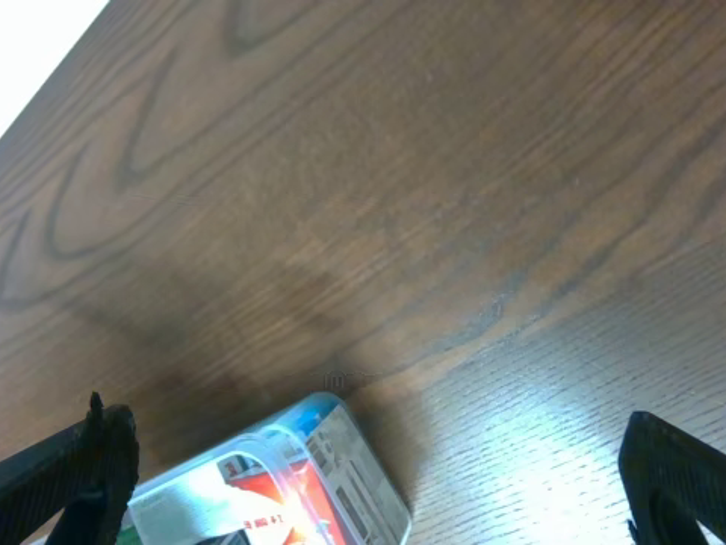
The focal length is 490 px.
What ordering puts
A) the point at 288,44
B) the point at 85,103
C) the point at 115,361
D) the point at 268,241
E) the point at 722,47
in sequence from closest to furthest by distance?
the point at 722,47 < the point at 288,44 < the point at 268,241 < the point at 85,103 < the point at 115,361

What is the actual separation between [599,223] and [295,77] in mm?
201

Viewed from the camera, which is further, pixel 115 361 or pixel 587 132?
pixel 115 361

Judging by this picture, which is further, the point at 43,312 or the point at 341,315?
the point at 43,312

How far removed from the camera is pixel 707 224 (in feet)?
0.779

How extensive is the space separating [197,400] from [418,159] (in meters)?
0.248

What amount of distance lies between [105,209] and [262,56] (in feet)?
0.584

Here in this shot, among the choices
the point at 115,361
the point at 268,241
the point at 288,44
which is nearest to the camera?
the point at 288,44

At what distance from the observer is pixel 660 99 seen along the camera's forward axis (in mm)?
237

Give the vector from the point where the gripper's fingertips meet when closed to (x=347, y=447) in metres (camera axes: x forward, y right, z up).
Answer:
(0.207, -0.012, -0.073)

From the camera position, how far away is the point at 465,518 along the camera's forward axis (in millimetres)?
312

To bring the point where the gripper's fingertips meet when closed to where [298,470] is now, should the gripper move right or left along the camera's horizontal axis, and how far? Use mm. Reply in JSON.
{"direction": "left", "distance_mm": 38}

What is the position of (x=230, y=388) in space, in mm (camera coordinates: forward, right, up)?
(368, -98, -86)

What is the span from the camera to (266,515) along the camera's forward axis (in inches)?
11.38

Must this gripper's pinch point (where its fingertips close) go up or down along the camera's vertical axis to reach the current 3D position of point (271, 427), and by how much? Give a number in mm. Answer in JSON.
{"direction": "down", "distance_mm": 52}

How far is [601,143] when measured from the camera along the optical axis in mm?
250

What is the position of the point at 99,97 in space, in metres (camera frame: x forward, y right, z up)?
(0.371, -0.198, 0.131)

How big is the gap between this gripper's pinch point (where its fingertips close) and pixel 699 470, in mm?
53

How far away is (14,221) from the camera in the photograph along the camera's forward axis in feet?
1.405

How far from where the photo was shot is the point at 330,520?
26.6 cm

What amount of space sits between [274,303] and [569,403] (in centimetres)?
19.7

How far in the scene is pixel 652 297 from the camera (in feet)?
0.825

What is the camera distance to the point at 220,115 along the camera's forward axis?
0.334m

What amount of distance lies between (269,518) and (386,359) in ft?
0.379

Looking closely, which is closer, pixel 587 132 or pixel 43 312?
pixel 587 132

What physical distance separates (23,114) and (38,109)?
0.74 inches

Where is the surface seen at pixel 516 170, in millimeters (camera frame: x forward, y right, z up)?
(268, 85, 56)
